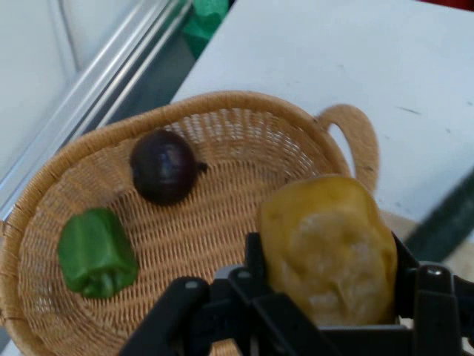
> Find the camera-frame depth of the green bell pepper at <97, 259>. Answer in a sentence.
The depth at the green bell pepper at <97, 259> is 0.431 m.
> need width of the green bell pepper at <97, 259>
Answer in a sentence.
The estimated width of the green bell pepper at <97, 259> is 0.070 m.
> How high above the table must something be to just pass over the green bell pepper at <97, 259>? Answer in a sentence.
The top of the green bell pepper at <97, 259> is 0.090 m above the table.
